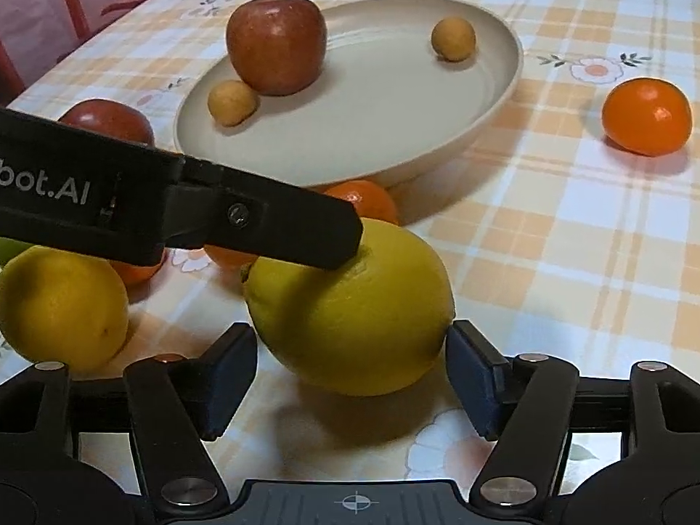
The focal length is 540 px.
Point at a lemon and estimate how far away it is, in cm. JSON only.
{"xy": [360, 328], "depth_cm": 12.9}
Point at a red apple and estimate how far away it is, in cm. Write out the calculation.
Pixel: (275, 37)
Opposite edges: (226, 46), (325, 46)
Size in pixels = 325 − 226 = 99 px
Physical size ≈ 5.9 cm
Depth = focal length × physical size / size in pixels = 540 × 5.9 / 99 = 32.2 cm
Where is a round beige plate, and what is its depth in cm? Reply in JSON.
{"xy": [384, 112], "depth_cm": 29.1}
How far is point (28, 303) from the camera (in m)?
0.181
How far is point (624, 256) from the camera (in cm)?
18.8
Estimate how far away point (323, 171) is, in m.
0.267
